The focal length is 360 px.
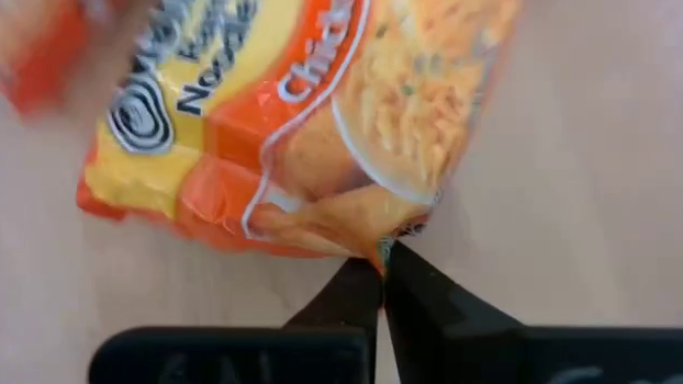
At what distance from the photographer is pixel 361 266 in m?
0.085

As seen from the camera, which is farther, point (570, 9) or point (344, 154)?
point (570, 9)

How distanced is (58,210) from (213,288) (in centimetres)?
6.8

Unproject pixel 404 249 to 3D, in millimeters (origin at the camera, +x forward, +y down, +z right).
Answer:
(98, 16, 17)

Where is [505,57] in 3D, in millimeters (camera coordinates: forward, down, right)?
(137, -52, 64)

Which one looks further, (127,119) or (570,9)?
(570,9)

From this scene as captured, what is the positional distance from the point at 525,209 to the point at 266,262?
98mm

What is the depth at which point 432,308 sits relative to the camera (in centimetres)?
6.4

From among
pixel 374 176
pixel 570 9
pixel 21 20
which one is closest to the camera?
pixel 374 176

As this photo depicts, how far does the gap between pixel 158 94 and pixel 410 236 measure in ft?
0.306

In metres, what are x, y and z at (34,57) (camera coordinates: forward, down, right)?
(0.121, -0.046, -0.105)

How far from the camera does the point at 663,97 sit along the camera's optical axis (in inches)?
5.29

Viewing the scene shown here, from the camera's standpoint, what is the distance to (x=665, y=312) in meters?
0.127

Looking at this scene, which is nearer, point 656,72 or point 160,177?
point 160,177

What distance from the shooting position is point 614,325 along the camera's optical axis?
0.127 metres

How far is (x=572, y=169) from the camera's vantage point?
5.22 inches

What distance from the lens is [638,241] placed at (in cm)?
13.0

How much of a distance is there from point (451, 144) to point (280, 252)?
2.16 inches

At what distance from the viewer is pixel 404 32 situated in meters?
0.091

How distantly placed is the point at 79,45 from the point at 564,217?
0.189 meters

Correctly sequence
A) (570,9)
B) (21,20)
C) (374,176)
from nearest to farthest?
(374,176)
(21,20)
(570,9)

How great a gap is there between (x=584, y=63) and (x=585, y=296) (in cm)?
8.9

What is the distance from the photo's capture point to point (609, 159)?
0.435ft
